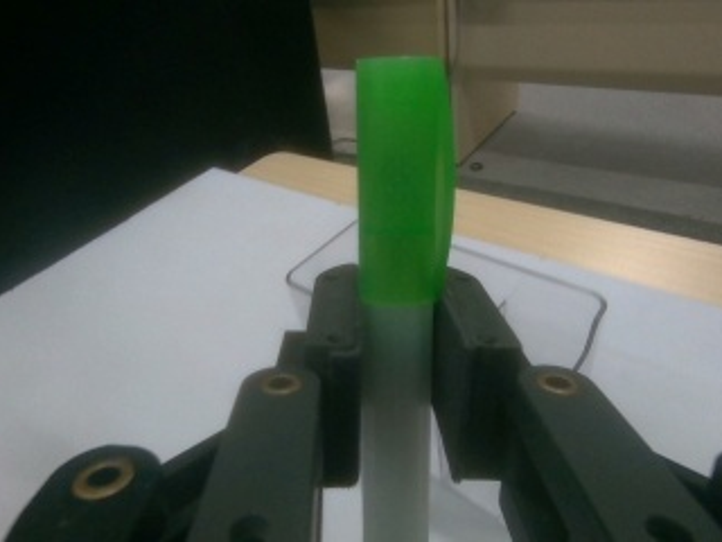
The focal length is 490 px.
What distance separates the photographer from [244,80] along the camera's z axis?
4.536ft

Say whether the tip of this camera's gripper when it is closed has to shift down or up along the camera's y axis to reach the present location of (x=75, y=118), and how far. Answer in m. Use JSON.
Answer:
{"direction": "up", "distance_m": 0.346}

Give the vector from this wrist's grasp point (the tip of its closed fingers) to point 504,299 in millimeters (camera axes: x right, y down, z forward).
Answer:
(61, 7, 119)

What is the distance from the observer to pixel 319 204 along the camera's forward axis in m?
0.483

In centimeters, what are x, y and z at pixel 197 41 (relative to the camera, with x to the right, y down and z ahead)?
(-43.4, -60.8, 128.6)

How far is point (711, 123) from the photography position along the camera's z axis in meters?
1.931

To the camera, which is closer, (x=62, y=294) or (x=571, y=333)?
(x=571, y=333)

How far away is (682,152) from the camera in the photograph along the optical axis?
1.799m

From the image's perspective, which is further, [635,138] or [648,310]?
[635,138]

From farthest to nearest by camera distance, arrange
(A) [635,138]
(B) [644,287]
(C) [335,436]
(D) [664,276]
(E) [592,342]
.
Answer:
(A) [635,138], (D) [664,276], (B) [644,287], (E) [592,342], (C) [335,436]

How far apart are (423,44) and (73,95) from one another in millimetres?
1075

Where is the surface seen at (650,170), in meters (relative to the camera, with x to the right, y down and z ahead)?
(1.013, -0.351, 1.730)

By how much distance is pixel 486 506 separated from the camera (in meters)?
0.238

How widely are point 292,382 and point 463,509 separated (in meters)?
0.205

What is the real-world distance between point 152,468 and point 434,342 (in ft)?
0.170

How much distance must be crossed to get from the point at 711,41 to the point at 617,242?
1.258 m

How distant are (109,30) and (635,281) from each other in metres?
1.196

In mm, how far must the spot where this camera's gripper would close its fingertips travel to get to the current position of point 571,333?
129

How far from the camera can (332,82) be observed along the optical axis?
9.235 ft

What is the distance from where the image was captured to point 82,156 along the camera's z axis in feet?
3.608

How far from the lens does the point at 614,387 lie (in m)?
0.280

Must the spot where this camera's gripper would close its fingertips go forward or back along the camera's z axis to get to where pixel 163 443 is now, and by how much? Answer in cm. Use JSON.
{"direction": "forward", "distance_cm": 17.7}

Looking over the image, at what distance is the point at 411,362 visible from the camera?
0.088 meters

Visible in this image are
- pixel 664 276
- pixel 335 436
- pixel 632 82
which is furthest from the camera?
pixel 632 82

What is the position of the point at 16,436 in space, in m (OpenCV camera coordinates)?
(-0.221, 0.107, 0.308)

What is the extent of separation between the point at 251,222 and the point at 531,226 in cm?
26.1

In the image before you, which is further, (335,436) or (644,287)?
(644,287)
